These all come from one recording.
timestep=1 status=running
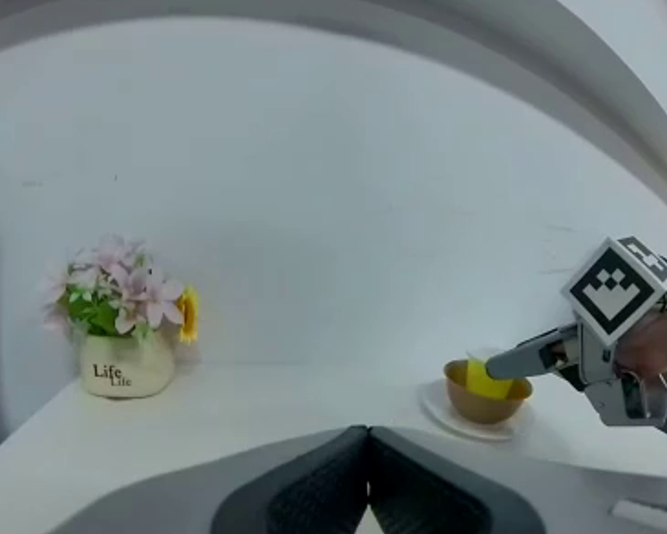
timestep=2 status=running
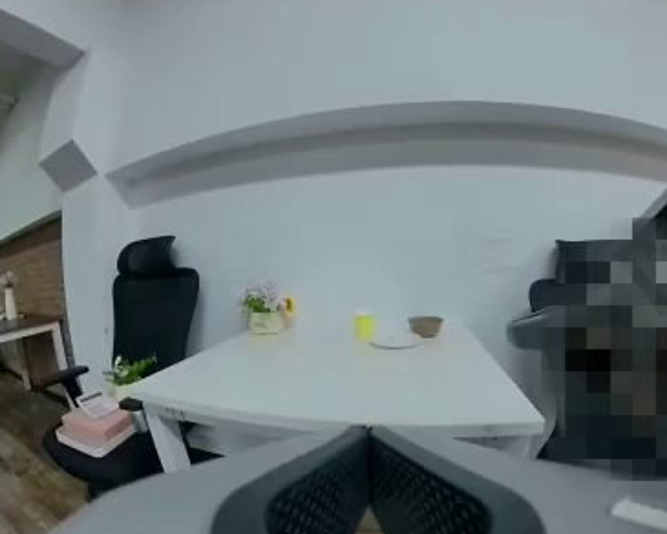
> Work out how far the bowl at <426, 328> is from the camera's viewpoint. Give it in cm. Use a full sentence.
The depth of the bowl at <426, 328> is 78.0 cm.
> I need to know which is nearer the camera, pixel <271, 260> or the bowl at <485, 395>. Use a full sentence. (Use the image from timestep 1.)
In the comparison between pixel <271, 260> and the bowl at <485, 395>, the closer to the camera is the bowl at <485, 395>.
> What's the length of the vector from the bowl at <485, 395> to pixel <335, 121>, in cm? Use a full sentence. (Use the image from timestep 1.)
The distance of the bowl at <485, 395> from pixel <335, 121> is about 44.2 cm.
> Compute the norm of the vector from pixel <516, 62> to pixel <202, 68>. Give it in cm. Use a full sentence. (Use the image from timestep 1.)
Between pixel <516, 62> and pixel <202, 68>, the distance is 62.4 cm.
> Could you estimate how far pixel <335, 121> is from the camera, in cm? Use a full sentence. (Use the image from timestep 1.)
Pixel <335, 121> appears at a camera distance of 41.6 cm.
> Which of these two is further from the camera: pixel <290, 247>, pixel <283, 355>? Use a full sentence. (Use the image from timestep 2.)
Looking at pixel <290, 247> and pixel <283, 355>, the one further back is pixel <290, 247>.
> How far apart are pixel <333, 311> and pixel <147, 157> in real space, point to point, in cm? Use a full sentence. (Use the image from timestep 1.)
The straight-line distance between pixel <333, 311> and pixel <147, 157> is 37.5 cm.
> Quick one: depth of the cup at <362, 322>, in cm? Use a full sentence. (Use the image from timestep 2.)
Measured from the camera, the cup at <362, 322> is 83.4 cm away.
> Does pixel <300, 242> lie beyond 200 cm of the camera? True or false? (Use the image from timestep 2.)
False
